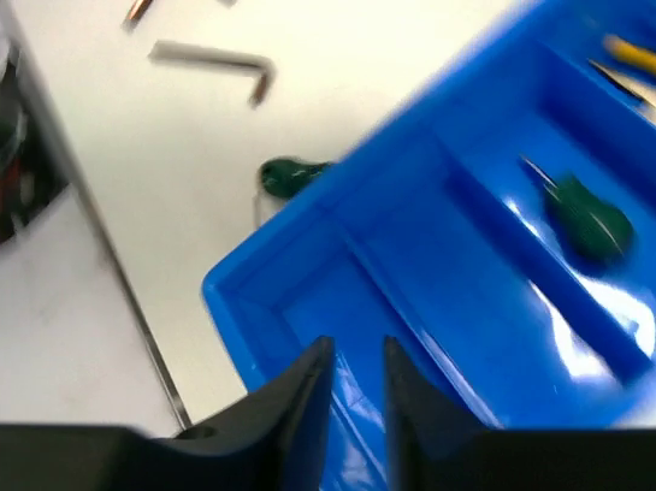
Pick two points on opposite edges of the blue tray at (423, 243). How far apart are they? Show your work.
Physical size ≈ 19.3 cm
Edge pixels: (426, 91), (633, 406)
Size in the image = sqrt((633 - 426)^2 + (406 - 91)^2) = 377 px
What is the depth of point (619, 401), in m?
0.20
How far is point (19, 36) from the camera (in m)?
0.59
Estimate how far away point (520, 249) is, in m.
0.30
